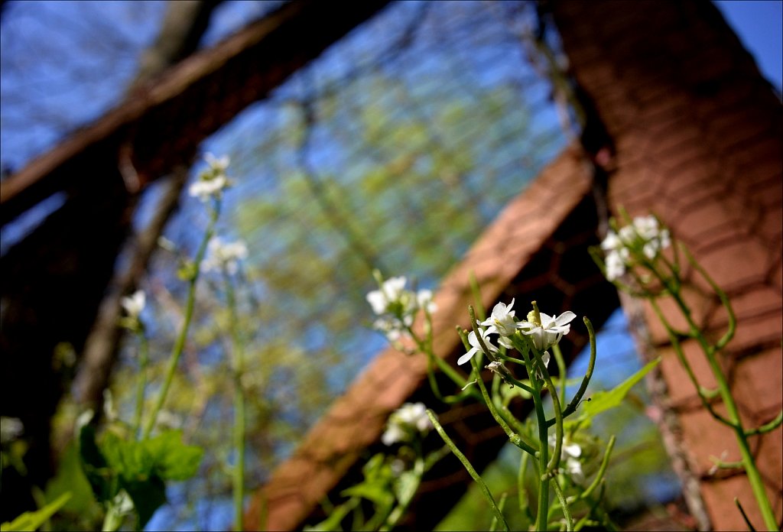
length (the flower cluster at 510,326) (meters): 0.03
spatial distance the flower cluster at 510,326 to the green foliage at 612,395 (meters): 0.08
the green foliage at 612,395 depth (meters): 0.28
range to the flower cluster at 510,326 (meters): 0.22
the plant stem at 186,322 depth from viewpoint (meters): 0.36
